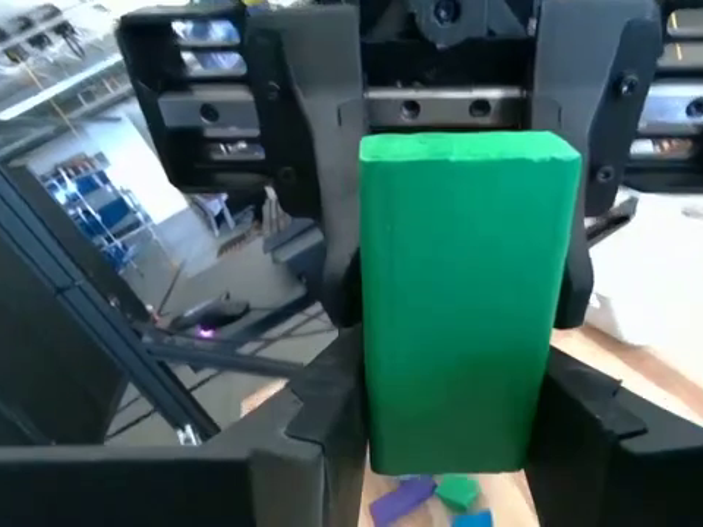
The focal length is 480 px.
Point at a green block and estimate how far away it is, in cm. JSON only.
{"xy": [467, 195], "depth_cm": 6.6}
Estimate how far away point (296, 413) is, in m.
0.07
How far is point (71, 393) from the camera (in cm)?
258.1
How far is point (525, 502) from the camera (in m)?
0.44
